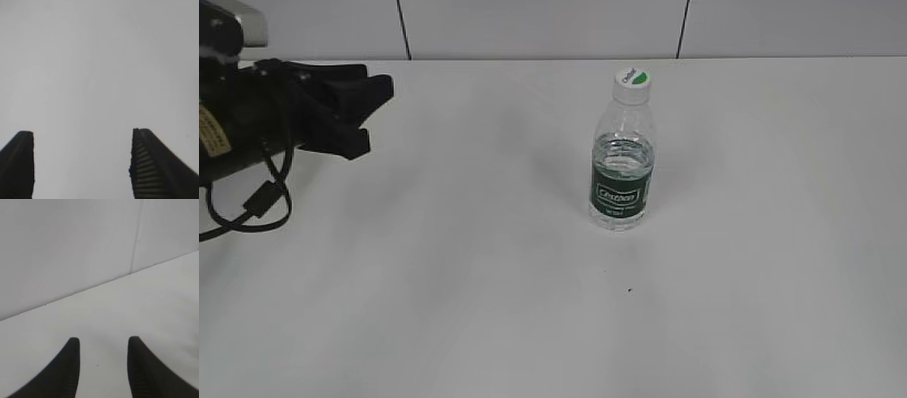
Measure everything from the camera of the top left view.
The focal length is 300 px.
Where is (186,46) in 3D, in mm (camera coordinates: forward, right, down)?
(521, 148, -90)

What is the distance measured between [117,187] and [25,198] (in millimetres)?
279

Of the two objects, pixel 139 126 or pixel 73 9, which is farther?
pixel 73 9

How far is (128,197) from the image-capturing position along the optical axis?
0.363m

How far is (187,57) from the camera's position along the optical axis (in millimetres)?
506

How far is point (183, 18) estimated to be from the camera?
0.564 m

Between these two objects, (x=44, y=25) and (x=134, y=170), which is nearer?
(x=134, y=170)

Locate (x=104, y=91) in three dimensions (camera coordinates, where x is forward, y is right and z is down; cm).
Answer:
(44.7, 0.7, -1.2)

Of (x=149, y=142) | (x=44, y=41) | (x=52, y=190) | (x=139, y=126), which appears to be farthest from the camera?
(x=44, y=41)

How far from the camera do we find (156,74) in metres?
0.477

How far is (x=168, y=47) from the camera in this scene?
51.5 centimetres

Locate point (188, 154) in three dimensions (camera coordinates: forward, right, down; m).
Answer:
(0.404, 0.115, 0.071)

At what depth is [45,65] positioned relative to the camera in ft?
1.514

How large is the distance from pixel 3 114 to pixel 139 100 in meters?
0.192

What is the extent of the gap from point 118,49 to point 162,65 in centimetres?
7.5

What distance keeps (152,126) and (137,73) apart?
9.5 cm

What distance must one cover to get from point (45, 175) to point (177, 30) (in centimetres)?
34.3

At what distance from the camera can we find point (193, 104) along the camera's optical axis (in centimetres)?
45.2

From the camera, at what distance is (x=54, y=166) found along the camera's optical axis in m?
0.374

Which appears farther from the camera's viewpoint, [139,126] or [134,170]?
[139,126]

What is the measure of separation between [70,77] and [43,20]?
0.435ft

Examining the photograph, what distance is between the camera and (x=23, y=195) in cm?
10.1

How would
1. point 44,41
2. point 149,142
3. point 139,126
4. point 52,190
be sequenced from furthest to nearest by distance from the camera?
point 44,41 > point 139,126 > point 52,190 > point 149,142
